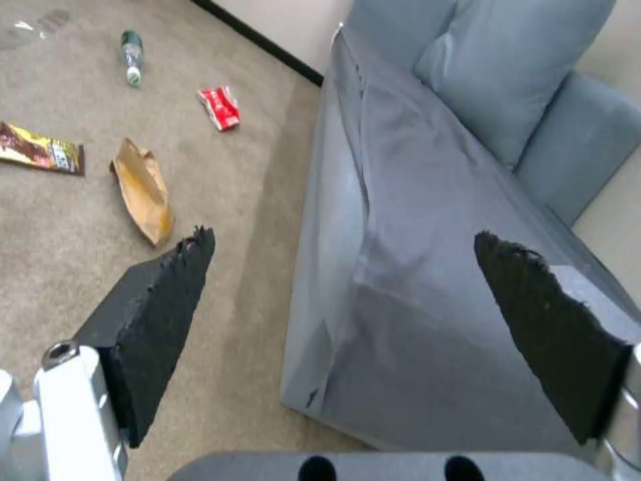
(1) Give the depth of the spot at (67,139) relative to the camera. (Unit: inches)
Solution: 25.7 inches
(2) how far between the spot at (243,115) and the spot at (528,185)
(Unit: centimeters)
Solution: 96.1 centimeters
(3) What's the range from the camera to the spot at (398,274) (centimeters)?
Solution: 34.0 centimeters
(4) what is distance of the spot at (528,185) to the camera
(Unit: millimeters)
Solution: 1047 millimeters
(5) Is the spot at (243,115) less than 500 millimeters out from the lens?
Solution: No
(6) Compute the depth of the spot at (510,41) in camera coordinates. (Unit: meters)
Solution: 1.075 meters
